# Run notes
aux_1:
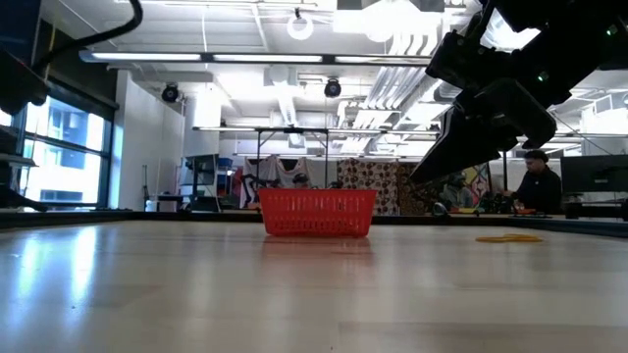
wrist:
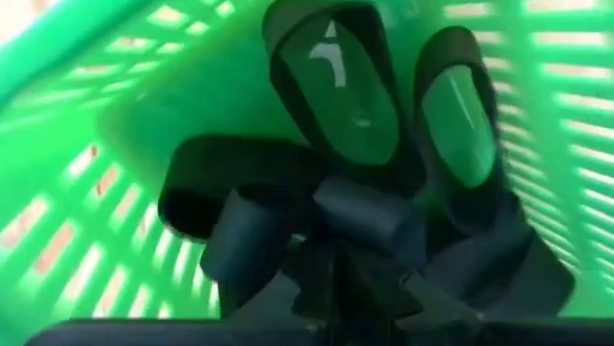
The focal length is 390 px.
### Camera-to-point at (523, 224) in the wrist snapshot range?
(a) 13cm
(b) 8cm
(a) 13cm

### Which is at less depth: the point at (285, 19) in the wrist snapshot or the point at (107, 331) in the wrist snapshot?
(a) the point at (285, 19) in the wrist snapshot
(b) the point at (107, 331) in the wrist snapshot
(b) the point at (107, 331) in the wrist snapshot

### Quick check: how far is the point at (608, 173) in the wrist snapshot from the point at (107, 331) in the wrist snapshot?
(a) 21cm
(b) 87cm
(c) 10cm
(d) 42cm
(c) 10cm

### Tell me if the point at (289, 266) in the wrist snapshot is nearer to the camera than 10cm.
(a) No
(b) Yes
(b) Yes

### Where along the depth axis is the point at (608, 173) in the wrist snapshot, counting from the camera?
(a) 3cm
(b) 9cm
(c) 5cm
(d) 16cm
(b) 9cm

